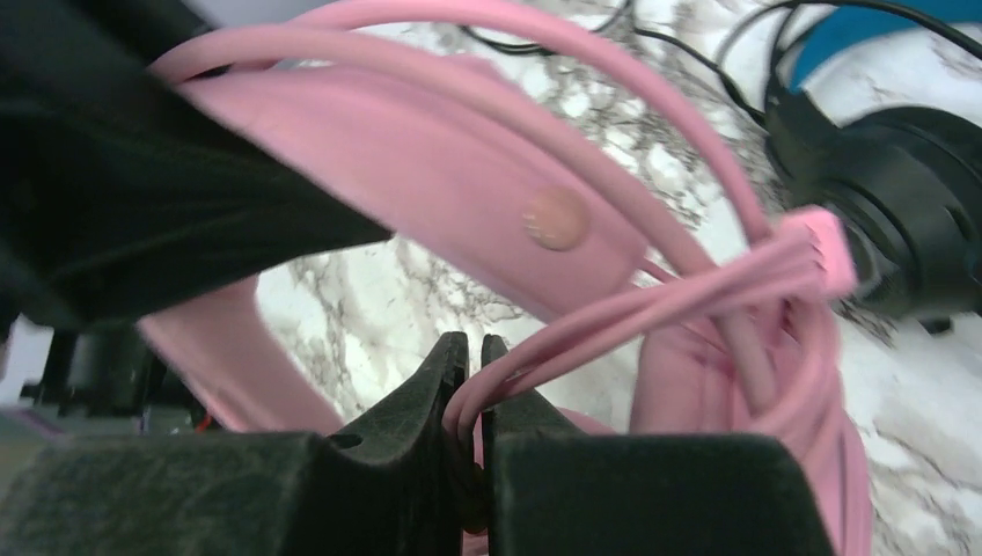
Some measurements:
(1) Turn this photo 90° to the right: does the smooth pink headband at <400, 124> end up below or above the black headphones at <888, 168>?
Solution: above
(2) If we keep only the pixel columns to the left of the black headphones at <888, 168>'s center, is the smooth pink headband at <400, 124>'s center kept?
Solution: yes
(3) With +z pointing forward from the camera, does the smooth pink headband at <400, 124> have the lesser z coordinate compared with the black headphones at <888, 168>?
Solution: yes
